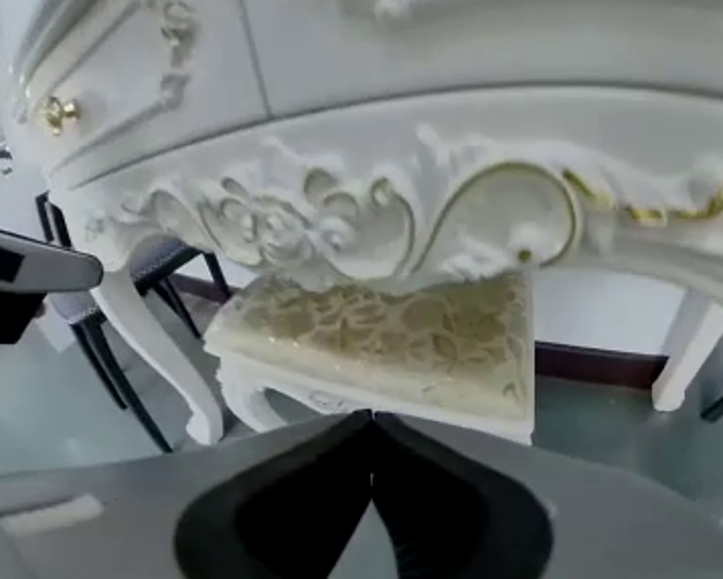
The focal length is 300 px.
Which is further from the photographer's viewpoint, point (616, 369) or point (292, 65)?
point (616, 369)

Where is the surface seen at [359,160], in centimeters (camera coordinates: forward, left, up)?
(10.6, 0.1, 4.7)

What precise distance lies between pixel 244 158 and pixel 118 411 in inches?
39.42

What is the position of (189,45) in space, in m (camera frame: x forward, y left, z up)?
(0.108, 0.081, 0.111)

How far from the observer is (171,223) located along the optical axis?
0.177 metres

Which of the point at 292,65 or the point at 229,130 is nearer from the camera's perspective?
the point at 292,65

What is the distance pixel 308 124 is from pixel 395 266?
65 mm

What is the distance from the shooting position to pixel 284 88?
0.103 meters

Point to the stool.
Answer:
(379, 343)

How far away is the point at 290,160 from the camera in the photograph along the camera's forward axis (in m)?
0.118

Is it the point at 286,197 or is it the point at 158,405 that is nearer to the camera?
the point at 286,197

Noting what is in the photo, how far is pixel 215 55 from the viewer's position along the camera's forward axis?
0.107 metres

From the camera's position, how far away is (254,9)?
8.8 centimetres

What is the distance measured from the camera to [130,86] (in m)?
0.133

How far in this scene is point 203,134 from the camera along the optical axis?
0.132 metres

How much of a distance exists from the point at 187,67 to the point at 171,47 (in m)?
0.016

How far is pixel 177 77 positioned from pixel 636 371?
0.788m

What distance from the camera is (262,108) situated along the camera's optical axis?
112 mm
